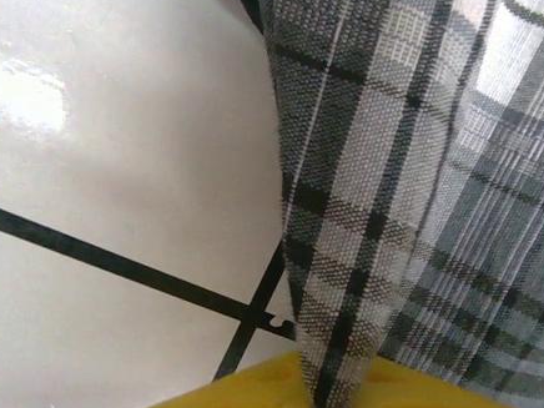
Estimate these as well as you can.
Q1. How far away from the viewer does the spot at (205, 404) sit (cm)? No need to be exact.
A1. 7 centimeters

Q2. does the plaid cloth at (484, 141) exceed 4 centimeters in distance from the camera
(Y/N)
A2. Y

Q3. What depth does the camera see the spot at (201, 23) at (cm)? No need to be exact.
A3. 10 centimeters

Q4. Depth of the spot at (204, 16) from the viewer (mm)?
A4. 100 millimeters

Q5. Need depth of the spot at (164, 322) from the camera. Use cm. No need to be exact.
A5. 11 centimeters

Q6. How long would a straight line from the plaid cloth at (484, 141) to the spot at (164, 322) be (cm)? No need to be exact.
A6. 8 centimeters

